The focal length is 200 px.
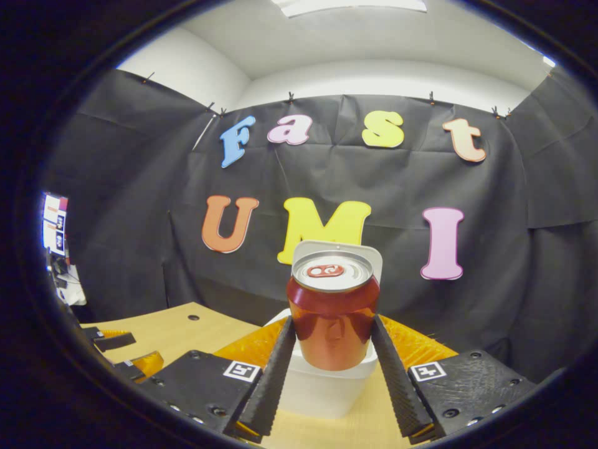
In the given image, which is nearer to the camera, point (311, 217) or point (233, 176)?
point (311, 217)

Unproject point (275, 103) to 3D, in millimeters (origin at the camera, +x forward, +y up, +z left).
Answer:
(1021, 840, 192)

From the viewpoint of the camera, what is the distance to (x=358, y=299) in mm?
104

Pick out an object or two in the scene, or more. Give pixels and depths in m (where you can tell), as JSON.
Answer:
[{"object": "bin", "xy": [322, 386]}, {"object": "lid", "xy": [337, 255], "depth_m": 0.135}]

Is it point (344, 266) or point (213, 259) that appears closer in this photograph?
point (344, 266)

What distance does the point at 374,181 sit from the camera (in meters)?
0.737

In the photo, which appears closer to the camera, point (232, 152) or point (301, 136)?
point (301, 136)

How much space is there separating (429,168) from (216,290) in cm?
114.5

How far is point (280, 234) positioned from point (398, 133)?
72.5 cm

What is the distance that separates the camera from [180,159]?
0.995 metres

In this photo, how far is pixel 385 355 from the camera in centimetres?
8.2

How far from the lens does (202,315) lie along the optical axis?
791mm

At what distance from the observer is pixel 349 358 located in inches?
4.51

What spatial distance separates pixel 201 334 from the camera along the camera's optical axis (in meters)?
0.616

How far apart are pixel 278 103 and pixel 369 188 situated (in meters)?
0.848

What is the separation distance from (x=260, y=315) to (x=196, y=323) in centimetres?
31.0

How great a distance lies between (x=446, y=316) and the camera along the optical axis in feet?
1.743

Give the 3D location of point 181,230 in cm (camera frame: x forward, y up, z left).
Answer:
(96.1, -2.9, 65.6)
